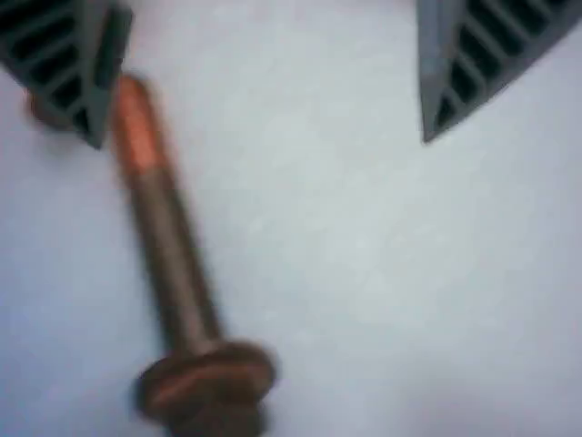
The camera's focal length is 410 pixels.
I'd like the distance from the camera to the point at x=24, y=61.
2.6 inches
